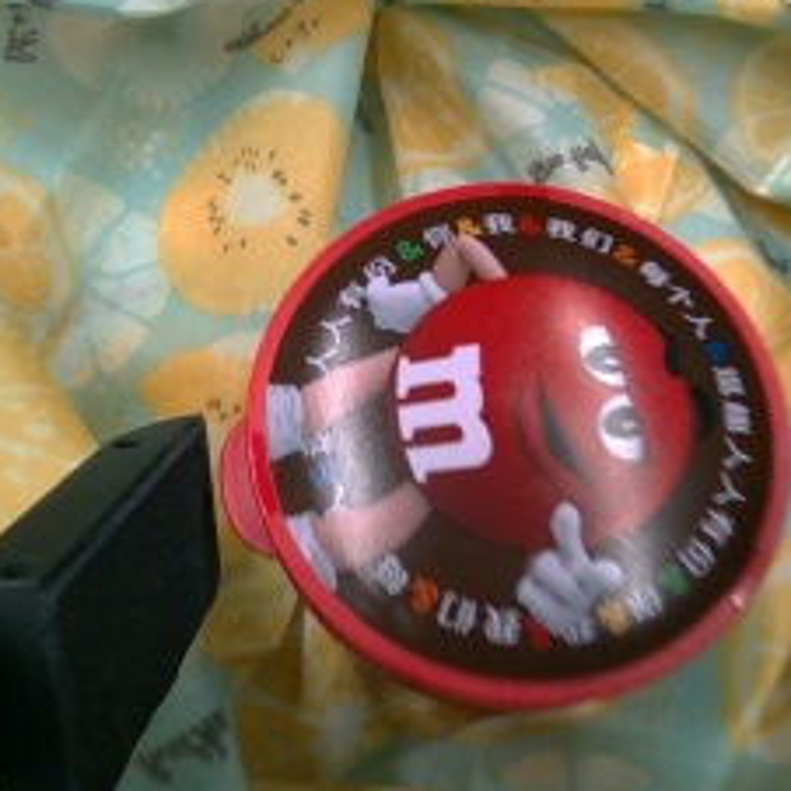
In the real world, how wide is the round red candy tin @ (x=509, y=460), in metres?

About 0.07 m.

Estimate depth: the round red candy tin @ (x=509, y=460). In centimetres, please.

About 11 cm.

